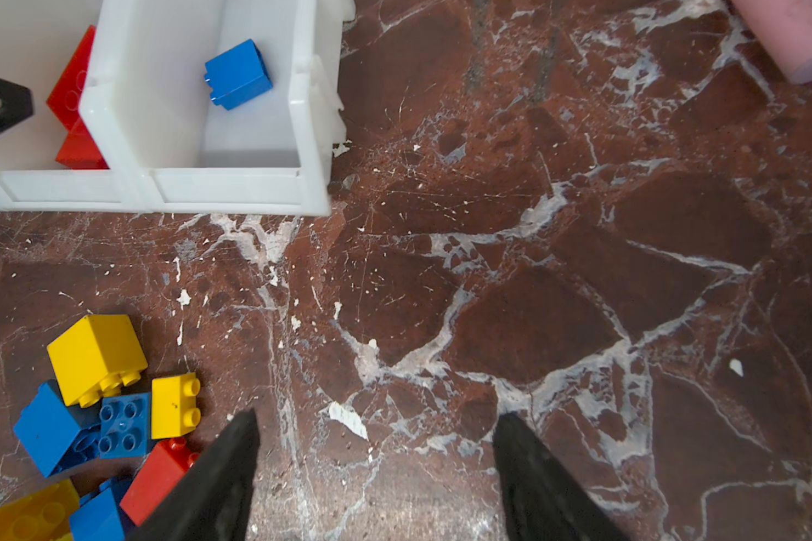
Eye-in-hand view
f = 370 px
Give the along-axis distance from the fingertip plane to the red lego at <170, 458>.
About 7.1 cm.
In the direction the gripper is pointing, how far off is the blue lego at <236, 72>?
About 21.5 cm.
What is the lateral distance, with direction, from the gripper tips to the red lego at <170, 458>?
Left 12.0 cm.
End effector frame, image vertical: up or down toward the blue lego at <236, 72>?
Up.
how far forward along the approach axis is the studs-up dark blue brick at <126, 410> relative to the finger tips
About 8.6 cm.
how far left or right do the fingers have to go to be in line with the blue lego at <236, 72>
Left 9.9 cm.
What's the left-right separation from the fingertips to the small yellow brick at <174, 413>?
Left 12.0 cm.
